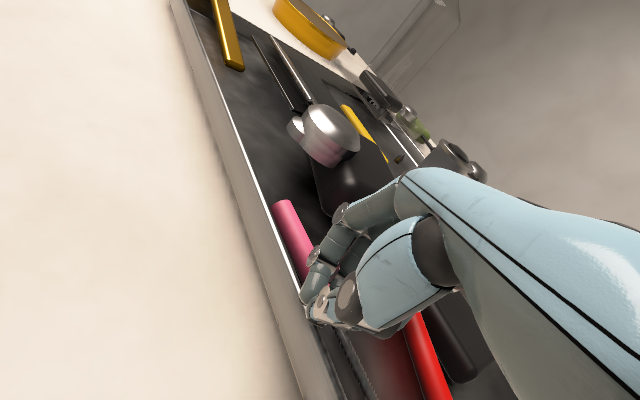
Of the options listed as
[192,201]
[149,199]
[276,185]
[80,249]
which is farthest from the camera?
[276,185]

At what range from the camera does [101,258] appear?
18.1 centimetres

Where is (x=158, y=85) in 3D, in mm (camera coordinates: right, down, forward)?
(-172, -122, 327)

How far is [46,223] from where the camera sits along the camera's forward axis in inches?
6.88

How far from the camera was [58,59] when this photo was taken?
262mm

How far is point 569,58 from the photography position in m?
1.974

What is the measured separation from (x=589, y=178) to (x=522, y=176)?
344 millimetres

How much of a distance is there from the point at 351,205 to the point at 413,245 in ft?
0.294

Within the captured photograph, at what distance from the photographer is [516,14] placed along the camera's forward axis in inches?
87.27

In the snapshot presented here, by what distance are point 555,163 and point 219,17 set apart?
2.235 m

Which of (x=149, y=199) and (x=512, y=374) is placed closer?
(x=512, y=374)

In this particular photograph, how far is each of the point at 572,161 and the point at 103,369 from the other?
2.450 m

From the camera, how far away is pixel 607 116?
5.964 ft

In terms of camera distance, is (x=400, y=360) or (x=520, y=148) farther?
(x=520, y=148)

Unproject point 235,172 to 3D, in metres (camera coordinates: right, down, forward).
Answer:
(-0.078, -0.025, 0.284)

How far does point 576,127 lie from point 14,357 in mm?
2535

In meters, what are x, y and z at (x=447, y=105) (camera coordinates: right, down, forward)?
(1.039, -0.770, 2.506)

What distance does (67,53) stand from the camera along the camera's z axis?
0.274m

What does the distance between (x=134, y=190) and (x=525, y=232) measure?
0.240 m

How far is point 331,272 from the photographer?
200mm

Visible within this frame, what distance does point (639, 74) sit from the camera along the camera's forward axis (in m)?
1.741

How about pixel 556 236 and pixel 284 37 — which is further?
pixel 284 37

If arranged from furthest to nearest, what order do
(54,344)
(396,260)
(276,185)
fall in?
1. (276,185)
2. (54,344)
3. (396,260)
